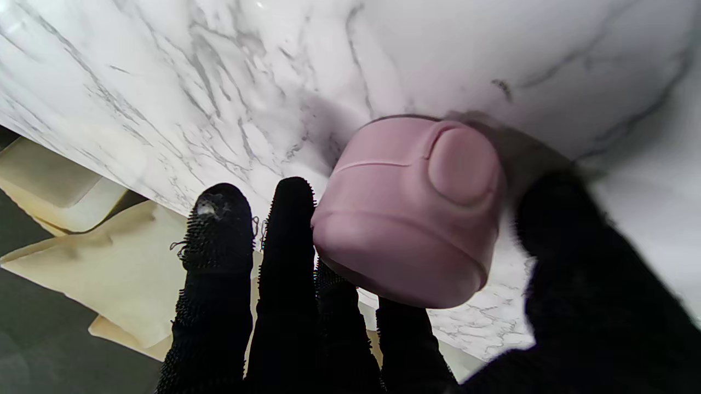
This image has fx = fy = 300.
Compared with the pink lid near column 411, row 210, is the surface at column 250, row 56 closer to the camera?
Answer: No
Is the surface at column 631, row 67 more distant from the camera than 5.1 cm?
Answer: Yes
Determine whether the surface at column 85, row 348 is located at a distance greater than 20 cm from the camera.
Answer: Yes
I'm trying to tell which is farther from the camera, the surface at column 296, row 114 or the surface at column 354, row 168.
Answer: The surface at column 296, row 114
Answer this for the image: the surface at column 501, row 36 closer to the camera than the surface at column 670, row 235?
Answer: Yes
what's the real distance the surface at column 296, row 114 to the surface at column 631, row 67
No need to be exact.
Answer: 10 cm
